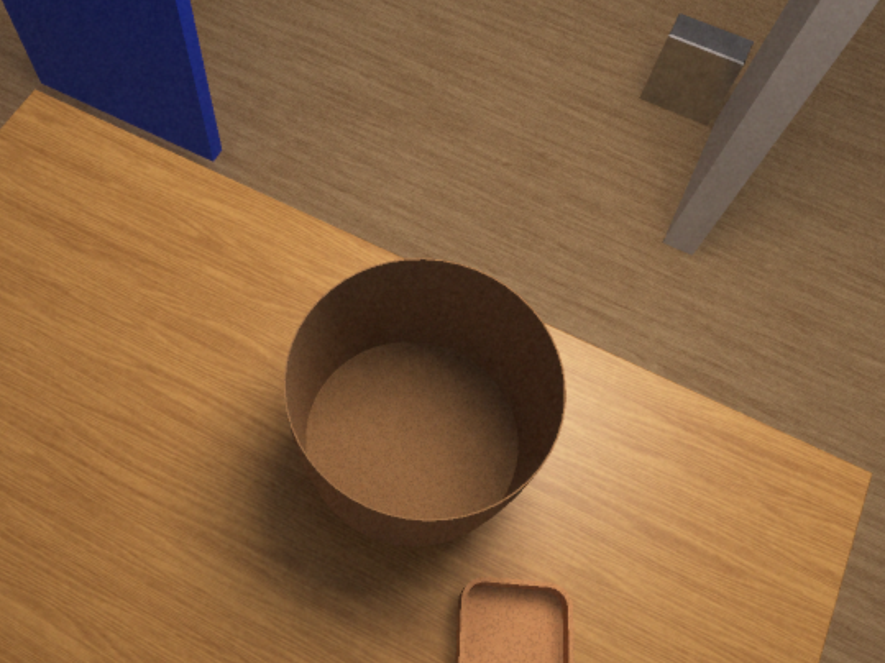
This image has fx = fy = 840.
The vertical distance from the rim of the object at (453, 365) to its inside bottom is 15.7 cm.
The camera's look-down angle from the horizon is 64°.
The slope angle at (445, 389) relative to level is 0°.
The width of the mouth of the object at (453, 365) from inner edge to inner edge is 24.0 cm.
